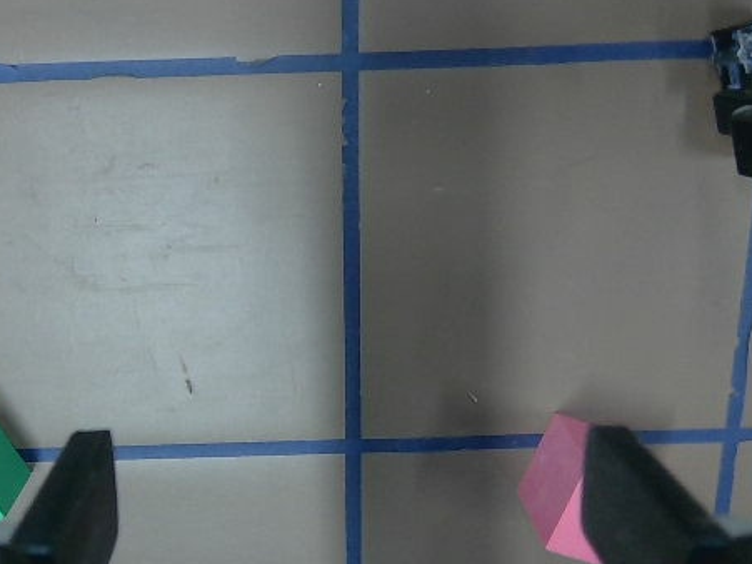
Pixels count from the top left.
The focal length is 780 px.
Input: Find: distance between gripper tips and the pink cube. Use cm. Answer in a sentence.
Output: It's 34.7 centimeters.
